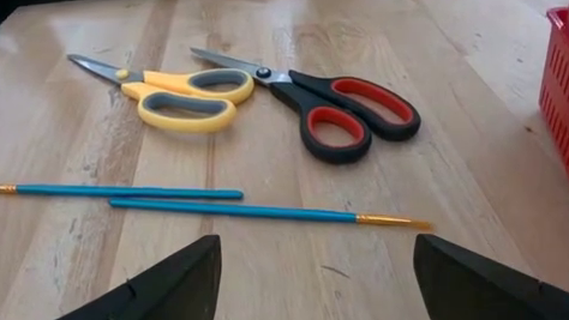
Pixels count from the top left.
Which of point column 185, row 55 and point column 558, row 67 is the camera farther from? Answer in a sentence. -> Ranking point column 185, row 55 and point column 558, row 67 by depth, the farther comes out as point column 185, row 55.
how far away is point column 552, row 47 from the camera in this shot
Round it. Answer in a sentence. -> The distance between the lens and point column 552, row 47 is 8 inches.
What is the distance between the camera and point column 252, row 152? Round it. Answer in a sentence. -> Point column 252, row 152 has a depth from the camera of 9 inches.
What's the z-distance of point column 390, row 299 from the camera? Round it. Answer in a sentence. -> From where the picture was taken, point column 390, row 299 is about 6 inches away.
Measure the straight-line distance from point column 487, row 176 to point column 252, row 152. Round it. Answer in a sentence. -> The 3D distance between point column 487, row 176 and point column 252, row 152 comes to 5 inches.
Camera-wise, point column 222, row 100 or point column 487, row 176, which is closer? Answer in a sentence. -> Between point column 222, row 100 and point column 487, row 176, the one more in the foreground is point column 487, row 176.
